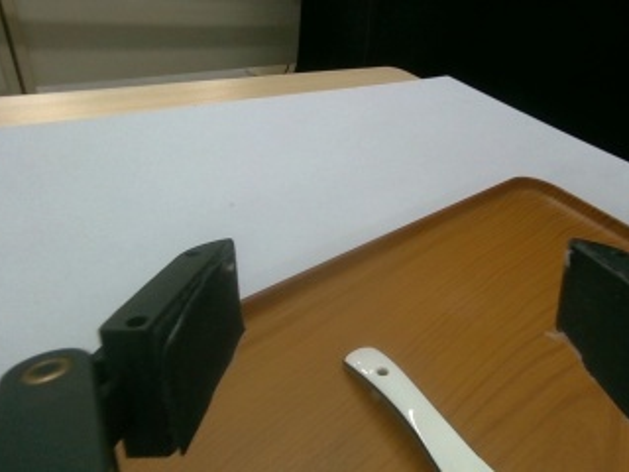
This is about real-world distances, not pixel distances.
So how far is the spot at <492, 341> from the spot at <592, 408>? I'd say 0.055 m.
Point to the spoon handle, then give the depth in m. <409, 406>, 0.168 m
Give a pixel on the tray, and its distance along the optical axis in m. <500, 282>, 0.258 m
Let me know the depth of the spot at <99, 50>. Its depth is about 1.337 m.
